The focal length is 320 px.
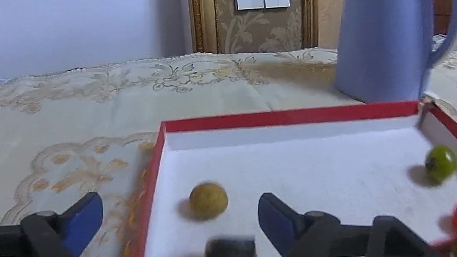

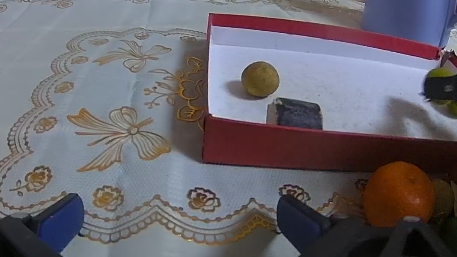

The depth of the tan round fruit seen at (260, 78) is 234 mm.
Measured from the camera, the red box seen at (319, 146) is 170 mm away.
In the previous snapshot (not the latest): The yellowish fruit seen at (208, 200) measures 30 mm across.
